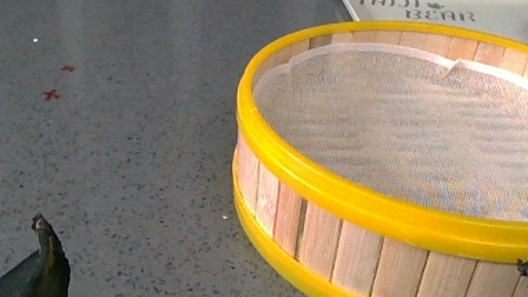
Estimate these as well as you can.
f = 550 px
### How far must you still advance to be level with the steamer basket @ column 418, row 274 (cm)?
approximately 8.4 cm

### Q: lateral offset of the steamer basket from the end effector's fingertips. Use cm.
5.9 cm to the right

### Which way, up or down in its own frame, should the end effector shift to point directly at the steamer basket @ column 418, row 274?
down

